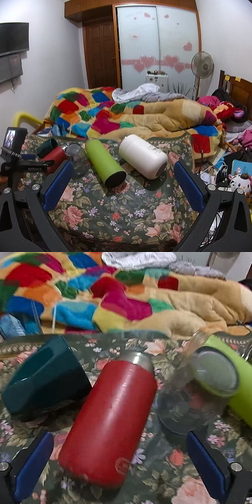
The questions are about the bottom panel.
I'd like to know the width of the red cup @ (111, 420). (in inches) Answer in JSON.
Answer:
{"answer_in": 2.2}
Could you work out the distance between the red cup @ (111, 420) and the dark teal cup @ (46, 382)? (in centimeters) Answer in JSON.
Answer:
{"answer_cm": 6.6}
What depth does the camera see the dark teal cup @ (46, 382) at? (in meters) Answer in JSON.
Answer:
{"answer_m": 0.137}
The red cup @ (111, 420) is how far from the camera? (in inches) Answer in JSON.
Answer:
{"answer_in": 4.9}
